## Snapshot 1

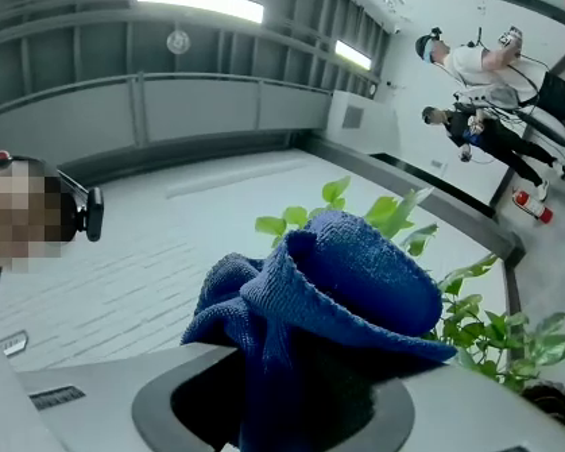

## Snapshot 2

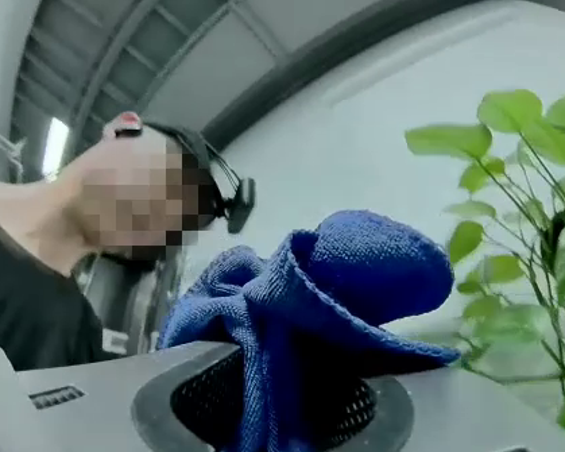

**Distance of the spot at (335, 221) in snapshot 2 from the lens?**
about 0.10 m

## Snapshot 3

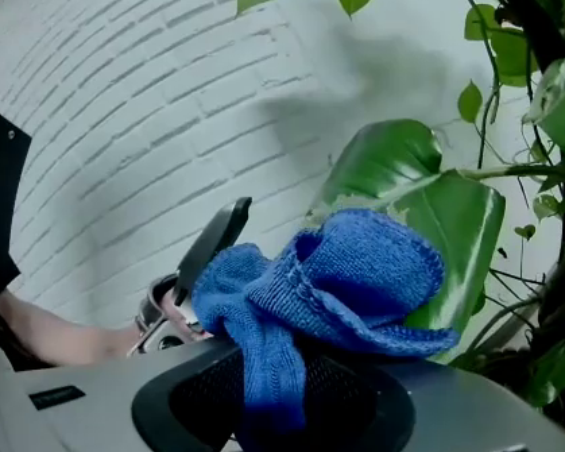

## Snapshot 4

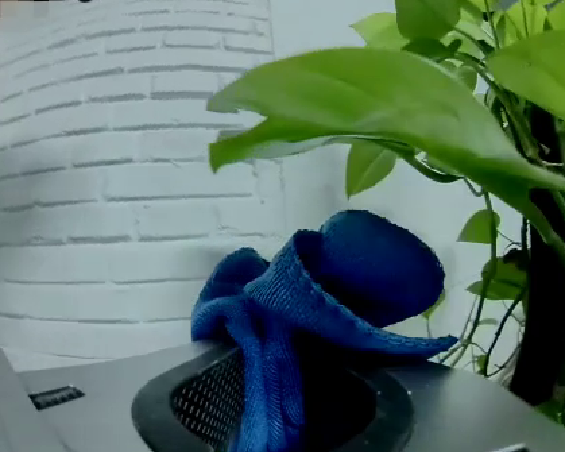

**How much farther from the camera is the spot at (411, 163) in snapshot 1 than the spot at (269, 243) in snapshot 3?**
3.68 m

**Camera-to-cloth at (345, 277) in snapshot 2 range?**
about 0.09 m

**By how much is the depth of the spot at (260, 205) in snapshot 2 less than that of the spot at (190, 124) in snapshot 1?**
0.56 m

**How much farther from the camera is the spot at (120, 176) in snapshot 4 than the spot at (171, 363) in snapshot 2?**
0.22 m

